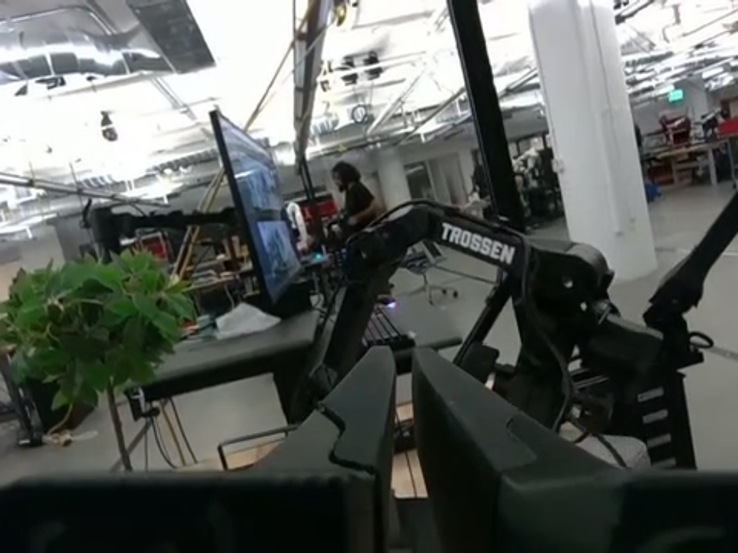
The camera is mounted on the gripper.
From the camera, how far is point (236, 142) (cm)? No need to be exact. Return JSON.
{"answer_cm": 113}
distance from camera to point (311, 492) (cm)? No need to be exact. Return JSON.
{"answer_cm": 3}
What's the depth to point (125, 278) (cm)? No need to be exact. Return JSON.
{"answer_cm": 57}
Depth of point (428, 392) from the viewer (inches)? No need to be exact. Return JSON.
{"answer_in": 3}
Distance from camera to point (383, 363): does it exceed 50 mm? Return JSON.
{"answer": true}
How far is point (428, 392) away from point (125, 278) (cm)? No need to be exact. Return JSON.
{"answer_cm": 57}
